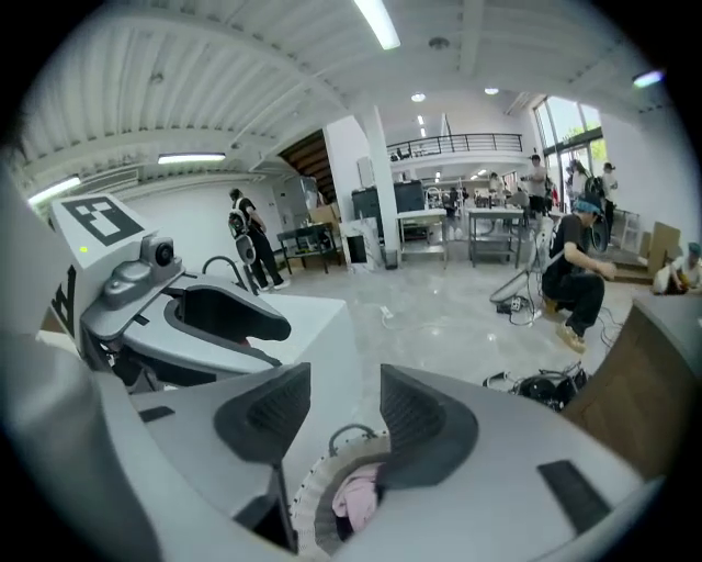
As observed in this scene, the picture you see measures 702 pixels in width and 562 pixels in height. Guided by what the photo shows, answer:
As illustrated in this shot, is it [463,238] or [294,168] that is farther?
[294,168]

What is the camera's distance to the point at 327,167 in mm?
3538

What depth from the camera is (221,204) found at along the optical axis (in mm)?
3195

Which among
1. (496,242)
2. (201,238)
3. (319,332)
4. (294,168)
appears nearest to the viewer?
(319,332)

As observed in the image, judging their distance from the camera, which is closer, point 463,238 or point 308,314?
point 308,314

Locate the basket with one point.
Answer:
[309,481]

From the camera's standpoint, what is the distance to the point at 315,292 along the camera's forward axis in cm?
225.0

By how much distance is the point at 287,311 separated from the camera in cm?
67.4

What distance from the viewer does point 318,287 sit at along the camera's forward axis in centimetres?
241.0

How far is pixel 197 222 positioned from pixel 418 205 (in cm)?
450.4

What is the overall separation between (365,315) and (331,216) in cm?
209.7

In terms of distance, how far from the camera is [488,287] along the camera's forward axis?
4.869ft

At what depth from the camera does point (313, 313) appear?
62.0cm

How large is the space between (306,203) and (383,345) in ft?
10.49

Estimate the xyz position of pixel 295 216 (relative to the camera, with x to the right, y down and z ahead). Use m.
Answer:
(-1.170, -1.548, 3.491)

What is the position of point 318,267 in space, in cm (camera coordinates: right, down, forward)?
(-59.3, -37.1, 336.2)

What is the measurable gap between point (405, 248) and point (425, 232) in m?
0.57

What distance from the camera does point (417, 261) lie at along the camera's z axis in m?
2.60

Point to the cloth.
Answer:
(354, 495)
